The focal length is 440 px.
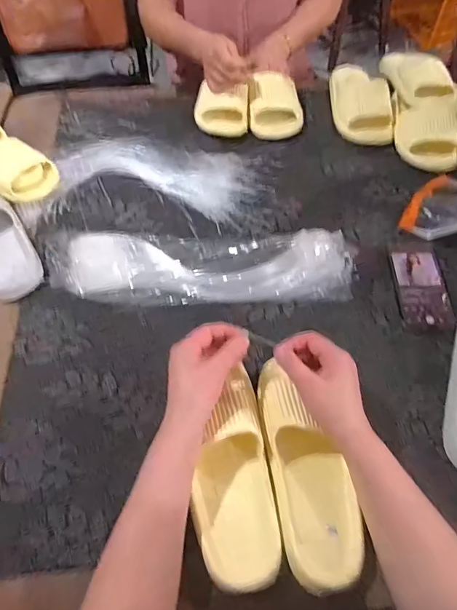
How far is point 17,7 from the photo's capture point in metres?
1.91

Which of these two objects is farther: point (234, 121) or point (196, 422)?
point (234, 121)

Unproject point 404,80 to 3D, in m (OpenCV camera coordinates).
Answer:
(0.357, -0.457, 0.890)

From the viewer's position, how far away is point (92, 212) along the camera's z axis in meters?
0.75

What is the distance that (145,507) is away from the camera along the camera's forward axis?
1.349 ft

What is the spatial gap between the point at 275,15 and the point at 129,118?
1.382 ft

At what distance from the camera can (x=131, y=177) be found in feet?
2.58

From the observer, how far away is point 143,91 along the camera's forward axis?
989mm

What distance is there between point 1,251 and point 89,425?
321 millimetres

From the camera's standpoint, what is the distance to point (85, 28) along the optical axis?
2.23 metres

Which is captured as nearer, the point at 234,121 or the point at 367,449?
the point at 367,449

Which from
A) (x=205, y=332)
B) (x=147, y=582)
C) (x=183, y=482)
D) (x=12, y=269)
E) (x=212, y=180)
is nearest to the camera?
(x=147, y=582)

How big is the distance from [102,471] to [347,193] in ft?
1.96

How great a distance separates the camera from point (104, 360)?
58.8 centimetres

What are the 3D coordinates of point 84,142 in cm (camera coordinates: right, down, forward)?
(-26.6, -30.0, 80.7)

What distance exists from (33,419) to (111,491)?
14.1 cm

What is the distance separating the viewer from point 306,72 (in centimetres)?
112.5

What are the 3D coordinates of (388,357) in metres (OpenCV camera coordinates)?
(0.218, 0.071, 0.598)

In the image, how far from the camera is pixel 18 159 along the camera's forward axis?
766 millimetres

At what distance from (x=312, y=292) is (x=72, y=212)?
16.86 inches

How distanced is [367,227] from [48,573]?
643 mm

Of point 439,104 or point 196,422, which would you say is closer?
point 196,422

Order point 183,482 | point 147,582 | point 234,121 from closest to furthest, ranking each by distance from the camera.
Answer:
point 147,582, point 183,482, point 234,121
